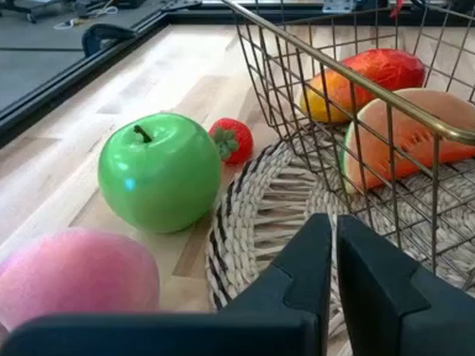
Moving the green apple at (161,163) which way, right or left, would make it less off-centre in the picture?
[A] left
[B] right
B
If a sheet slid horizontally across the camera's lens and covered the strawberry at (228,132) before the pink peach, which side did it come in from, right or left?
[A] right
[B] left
A
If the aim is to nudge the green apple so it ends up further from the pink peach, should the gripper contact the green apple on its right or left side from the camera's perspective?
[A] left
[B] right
A
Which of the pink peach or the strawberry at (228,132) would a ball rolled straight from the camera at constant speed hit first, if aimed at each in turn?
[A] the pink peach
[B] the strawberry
A
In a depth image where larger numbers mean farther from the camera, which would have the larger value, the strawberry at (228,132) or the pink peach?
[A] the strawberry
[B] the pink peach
A
